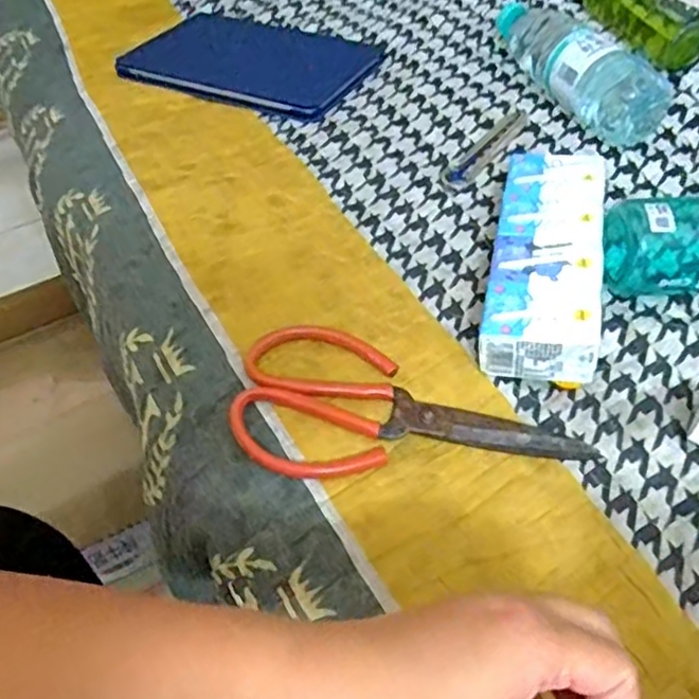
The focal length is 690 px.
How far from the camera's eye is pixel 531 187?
53.7 centimetres

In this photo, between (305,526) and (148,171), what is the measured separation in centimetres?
36.3

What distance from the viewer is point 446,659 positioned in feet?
0.75

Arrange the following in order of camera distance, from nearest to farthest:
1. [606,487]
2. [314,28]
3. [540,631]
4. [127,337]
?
[540,631] → [606,487] → [127,337] → [314,28]

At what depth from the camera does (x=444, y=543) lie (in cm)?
39.3

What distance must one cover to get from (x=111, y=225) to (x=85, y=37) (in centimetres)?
39.9

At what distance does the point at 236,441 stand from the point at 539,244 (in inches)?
9.98

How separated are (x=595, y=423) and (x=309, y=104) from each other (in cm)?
41.8

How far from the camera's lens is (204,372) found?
470 mm

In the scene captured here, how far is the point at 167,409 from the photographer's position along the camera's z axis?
18.53 inches

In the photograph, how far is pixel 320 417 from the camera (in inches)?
17.49

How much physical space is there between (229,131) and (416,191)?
0.19m

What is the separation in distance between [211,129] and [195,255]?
0.18m

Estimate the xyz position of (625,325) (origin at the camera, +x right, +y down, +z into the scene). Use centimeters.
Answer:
(19.7, -1.7, 49.8)

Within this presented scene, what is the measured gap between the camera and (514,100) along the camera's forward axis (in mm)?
675

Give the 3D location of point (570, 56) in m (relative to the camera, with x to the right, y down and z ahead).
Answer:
(0.196, -0.260, 0.619)

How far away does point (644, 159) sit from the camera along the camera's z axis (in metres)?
0.60

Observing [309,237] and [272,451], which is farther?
[309,237]

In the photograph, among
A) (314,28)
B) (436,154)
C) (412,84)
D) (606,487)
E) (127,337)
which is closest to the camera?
(606,487)

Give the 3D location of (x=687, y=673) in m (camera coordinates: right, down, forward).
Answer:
(0.173, 0.166, 0.356)

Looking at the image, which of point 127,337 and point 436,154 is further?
point 436,154

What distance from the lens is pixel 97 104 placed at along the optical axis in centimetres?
70.8

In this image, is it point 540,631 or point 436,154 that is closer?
point 540,631
